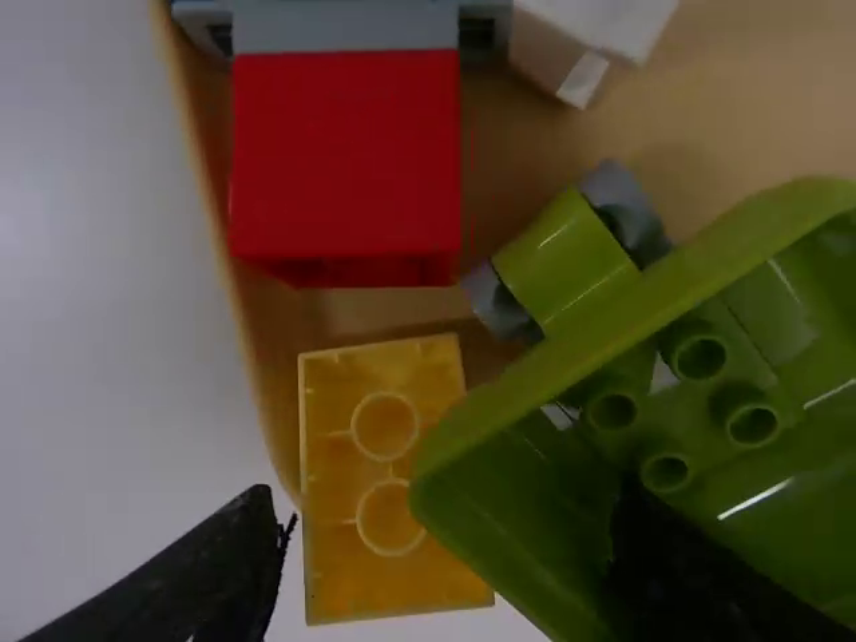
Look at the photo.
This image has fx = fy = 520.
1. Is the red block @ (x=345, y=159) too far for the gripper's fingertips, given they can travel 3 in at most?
nope
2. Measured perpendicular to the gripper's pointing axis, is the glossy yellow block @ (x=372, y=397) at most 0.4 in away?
nope
